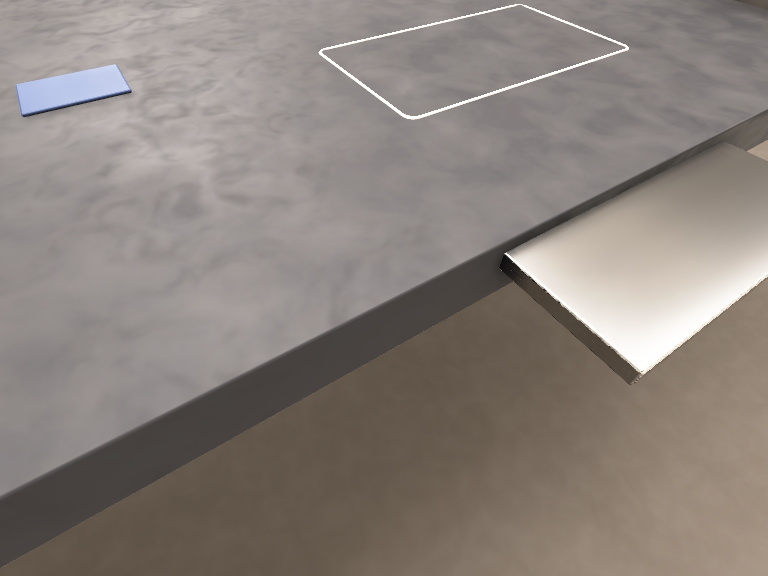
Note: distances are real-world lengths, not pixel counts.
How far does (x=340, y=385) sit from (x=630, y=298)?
2.952ft

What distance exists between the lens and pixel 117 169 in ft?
0.92

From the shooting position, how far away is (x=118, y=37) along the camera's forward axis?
42.7cm

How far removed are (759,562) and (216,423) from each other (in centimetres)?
114.0

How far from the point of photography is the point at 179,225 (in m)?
0.25

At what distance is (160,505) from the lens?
34.54 inches

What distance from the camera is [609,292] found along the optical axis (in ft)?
0.76

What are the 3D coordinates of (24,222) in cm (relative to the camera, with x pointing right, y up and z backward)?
(-21.1, 3.8, -24.6)

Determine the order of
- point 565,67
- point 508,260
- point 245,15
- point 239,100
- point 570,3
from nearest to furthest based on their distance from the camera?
point 508,260
point 239,100
point 565,67
point 245,15
point 570,3

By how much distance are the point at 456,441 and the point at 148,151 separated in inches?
34.68

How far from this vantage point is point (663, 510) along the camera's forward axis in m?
0.89

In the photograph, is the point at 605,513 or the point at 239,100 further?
the point at 605,513

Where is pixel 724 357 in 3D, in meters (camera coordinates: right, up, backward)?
(0.918, -0.187, -1.130)

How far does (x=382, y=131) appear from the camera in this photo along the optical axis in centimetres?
31.7

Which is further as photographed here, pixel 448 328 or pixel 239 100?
pixel 448 328

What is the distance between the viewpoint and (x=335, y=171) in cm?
28.3

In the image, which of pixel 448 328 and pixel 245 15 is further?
pixel 448 328

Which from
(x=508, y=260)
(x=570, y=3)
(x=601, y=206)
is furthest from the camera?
(x=570, y=3)

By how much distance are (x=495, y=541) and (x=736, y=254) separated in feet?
2.61

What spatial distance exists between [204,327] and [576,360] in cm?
110.9

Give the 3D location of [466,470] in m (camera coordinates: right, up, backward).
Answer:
(0.183, -0.406, -0.932)

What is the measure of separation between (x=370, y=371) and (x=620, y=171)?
0.88 m

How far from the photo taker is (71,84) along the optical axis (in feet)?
1.16
